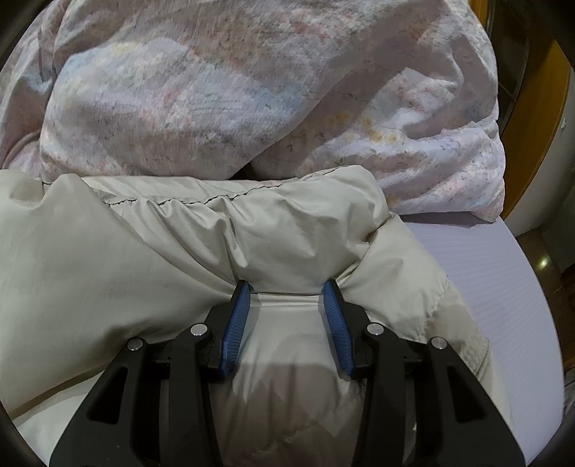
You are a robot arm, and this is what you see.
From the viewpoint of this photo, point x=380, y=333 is 7 cm away.
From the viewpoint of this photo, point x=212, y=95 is 11 cm away.
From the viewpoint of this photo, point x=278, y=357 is 9 cm away.
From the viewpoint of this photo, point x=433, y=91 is 11 cm away.
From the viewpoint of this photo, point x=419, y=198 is 17 cm away.
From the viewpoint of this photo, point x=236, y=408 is 7 cm away.
